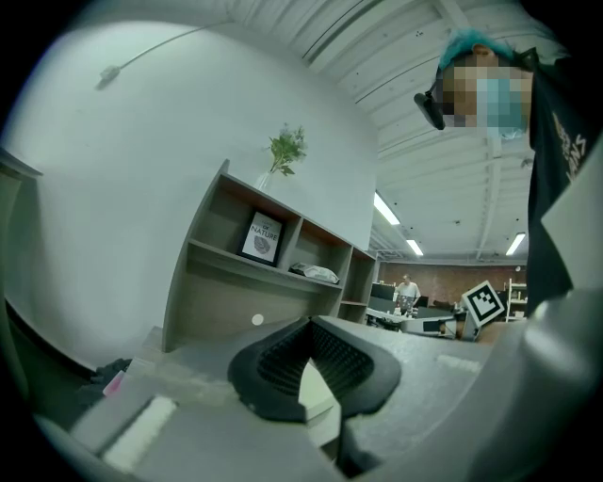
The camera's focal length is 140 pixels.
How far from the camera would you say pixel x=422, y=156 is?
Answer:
54.8 inches
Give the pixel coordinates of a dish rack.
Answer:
There isn't a dish rack in this view.
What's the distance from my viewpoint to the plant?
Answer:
18.2 inches
